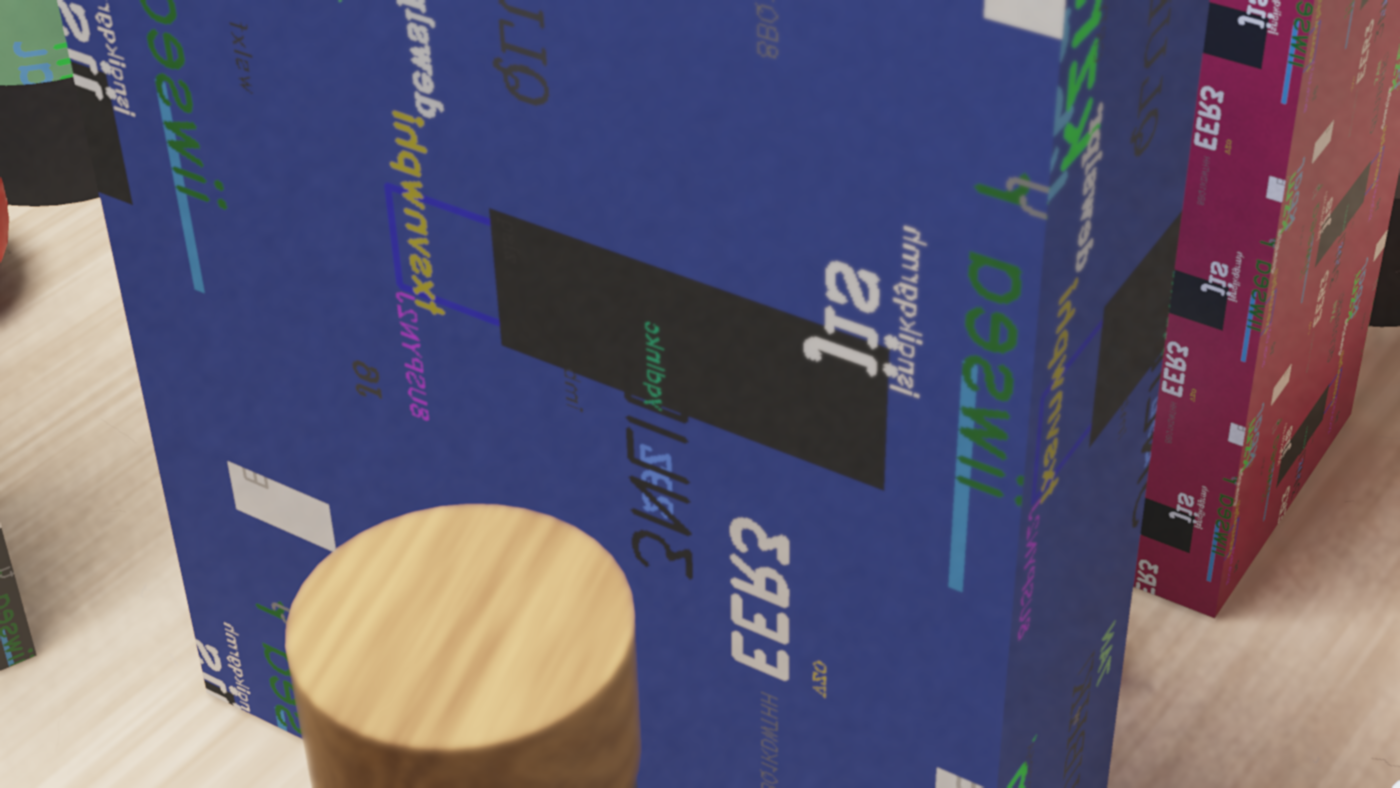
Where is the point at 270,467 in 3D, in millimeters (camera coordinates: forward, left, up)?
(455, 83, -14)

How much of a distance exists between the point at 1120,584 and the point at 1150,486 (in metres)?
0.104

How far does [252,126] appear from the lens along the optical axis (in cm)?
40.1

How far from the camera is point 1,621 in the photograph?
20.36 inches

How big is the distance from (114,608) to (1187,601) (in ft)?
0.798

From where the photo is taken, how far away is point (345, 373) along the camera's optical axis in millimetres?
425

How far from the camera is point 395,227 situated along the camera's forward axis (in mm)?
395

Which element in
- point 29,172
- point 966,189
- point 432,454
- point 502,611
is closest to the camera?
point 502,611

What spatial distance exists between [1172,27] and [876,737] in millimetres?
132

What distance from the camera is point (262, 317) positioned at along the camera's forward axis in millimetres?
429

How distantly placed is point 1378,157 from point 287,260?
0.244m

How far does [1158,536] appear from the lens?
52.5 centimetres

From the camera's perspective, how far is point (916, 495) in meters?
0.363

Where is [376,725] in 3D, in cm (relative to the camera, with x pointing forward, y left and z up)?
(19.5, 2.7, -2.7)

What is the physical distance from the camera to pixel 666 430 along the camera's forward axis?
15.20 inches

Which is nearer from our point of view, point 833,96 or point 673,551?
point 833,96

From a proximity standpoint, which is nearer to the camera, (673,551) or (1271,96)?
(673,551)

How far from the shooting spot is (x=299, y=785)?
49.8 cm

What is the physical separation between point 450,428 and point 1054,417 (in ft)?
0.383

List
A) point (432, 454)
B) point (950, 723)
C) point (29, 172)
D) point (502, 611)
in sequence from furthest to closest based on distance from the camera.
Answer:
point (29, 172), point (432, 454), point (950, 723), point (502, 611)

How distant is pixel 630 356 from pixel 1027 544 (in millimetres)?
70

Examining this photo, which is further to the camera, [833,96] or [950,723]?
[950,723]

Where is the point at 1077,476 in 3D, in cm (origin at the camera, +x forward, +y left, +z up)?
(37.3, -5.9, -1.3)
